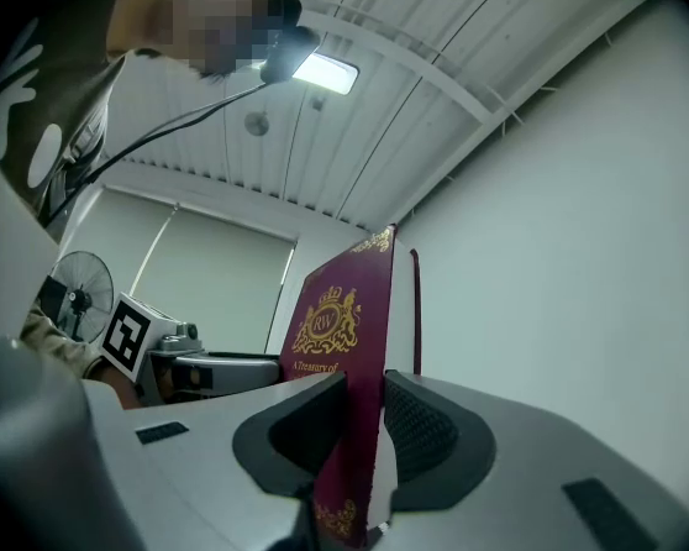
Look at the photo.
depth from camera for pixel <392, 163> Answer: Close to 151.5 centimeters.
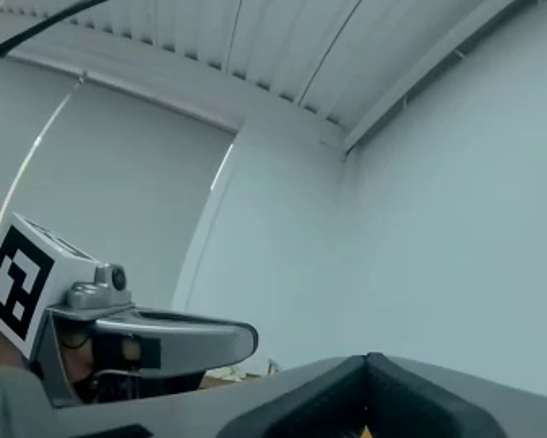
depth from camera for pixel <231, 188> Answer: Close to 188.2 centimeters.
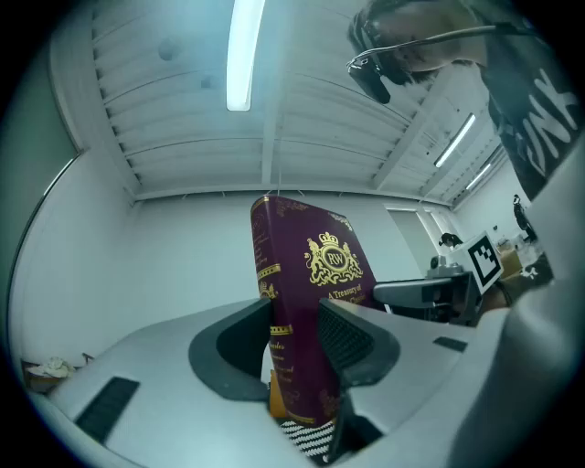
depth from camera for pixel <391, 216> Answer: Close to 229.6 centimeters.
